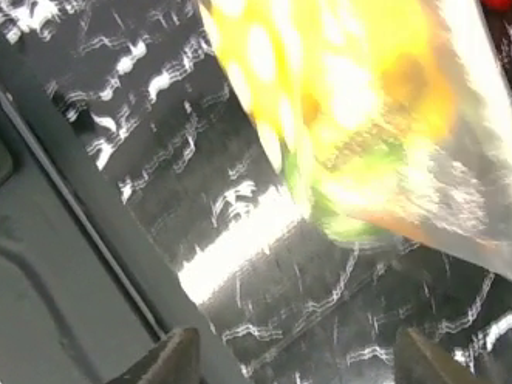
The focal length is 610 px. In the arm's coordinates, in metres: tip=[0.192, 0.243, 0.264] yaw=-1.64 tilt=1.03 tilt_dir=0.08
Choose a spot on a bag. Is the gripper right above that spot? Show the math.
Bag: at (339, 6)
Spot straight below the gripper: (395, 342)
Error right in the picture ≈ 0.002 m
Error up in the picture ≈ 0.119 m
Picture right, in the arm's axes = (cos(yaw), sin(yaw)) = (cos(-1.64), sin(-1.64)) = (-0.069, -0.998)
Picture up, in the arm's axes = (-sin(yaw), cos(yaw)) = (0.998, -0.069)
Move = error right · picture right + error up · picture up = 0.002 · (-0.069, -0.998) + 0.119 · (0.998, -0.069) = (0.119, -0.010) m
New position = tip + move = (0.192, 0.243) + (0.119, -0.010) = (0.311, 0.233) m
Length of the move = √(0.119² + (-0.010)²) = 0.119 m
Lined up (within 0.02 m)? 0.119 ≥ 0.02, so no
